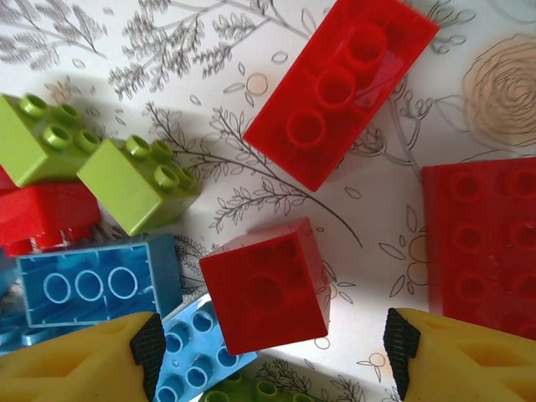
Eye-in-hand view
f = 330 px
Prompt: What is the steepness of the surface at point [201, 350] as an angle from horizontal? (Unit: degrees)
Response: About 6°

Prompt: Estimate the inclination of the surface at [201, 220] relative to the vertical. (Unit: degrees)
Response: About 90°

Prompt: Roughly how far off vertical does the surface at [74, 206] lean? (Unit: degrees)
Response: About 2°

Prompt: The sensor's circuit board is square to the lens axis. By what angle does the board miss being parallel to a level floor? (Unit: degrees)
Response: About 13°

